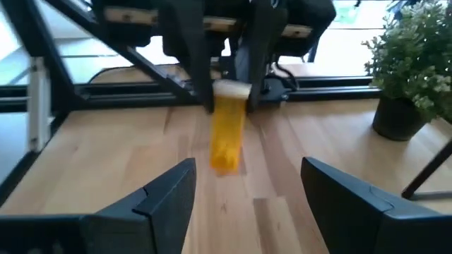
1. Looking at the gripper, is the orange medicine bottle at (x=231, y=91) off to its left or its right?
left
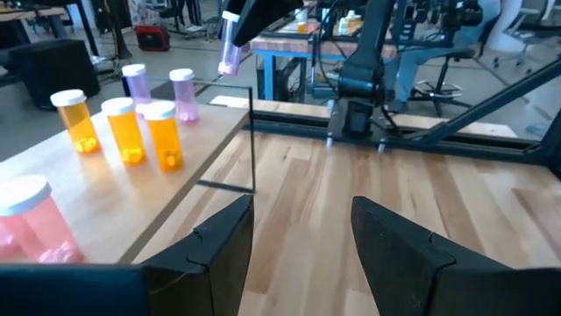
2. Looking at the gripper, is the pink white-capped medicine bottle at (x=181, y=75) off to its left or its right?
left
